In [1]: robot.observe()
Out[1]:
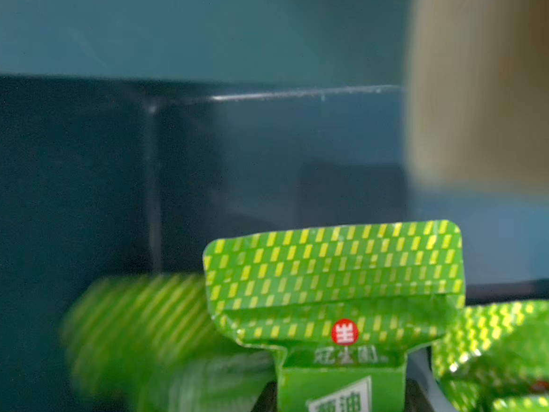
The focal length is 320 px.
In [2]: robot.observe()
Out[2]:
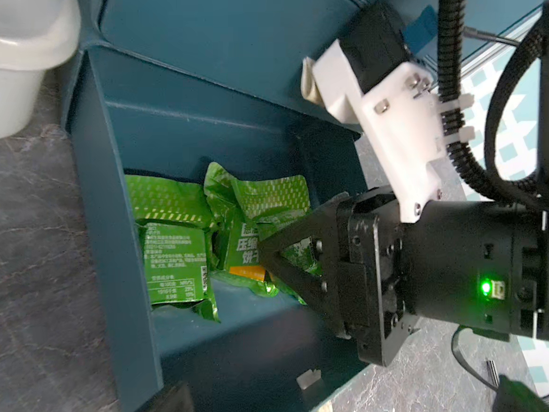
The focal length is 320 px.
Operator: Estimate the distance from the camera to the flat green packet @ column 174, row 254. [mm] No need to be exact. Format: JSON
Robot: {"answer_mm": 192}
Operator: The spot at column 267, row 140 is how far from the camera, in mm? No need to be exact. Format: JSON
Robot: {"answer_mm": 295}
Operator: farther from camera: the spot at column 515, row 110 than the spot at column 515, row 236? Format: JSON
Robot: {"answer": true}
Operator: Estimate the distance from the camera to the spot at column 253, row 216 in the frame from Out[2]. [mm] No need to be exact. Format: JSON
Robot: {"answer_mm": 215}
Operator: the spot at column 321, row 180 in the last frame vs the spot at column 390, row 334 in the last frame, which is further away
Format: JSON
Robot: {"answer": "spot at column 321, row 180 in the last frame"}
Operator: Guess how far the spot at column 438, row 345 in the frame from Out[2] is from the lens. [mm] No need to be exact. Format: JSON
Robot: {"answer_mm": 344}
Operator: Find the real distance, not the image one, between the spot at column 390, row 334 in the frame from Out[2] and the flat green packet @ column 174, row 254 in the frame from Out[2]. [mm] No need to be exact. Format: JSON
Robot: {"answer_mm": 125}
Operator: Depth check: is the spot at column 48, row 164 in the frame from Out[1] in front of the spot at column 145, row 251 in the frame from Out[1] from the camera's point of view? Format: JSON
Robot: {"answer": true}
